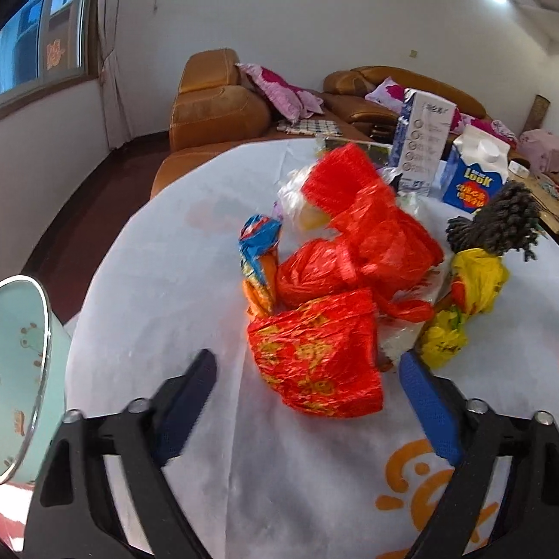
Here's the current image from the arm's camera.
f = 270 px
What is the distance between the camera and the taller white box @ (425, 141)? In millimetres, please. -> About 255 mm from the camera.
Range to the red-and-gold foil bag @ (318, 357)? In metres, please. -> Maybe 0.112 m.
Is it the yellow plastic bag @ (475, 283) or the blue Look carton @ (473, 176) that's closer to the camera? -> The yellow plastic bag is closer.
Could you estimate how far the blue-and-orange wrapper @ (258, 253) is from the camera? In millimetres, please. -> It's roughly 159 mm from the lens.
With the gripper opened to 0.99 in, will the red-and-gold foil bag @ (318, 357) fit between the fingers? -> No
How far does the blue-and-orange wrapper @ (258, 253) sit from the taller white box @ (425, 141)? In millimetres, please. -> roughly 242 mm
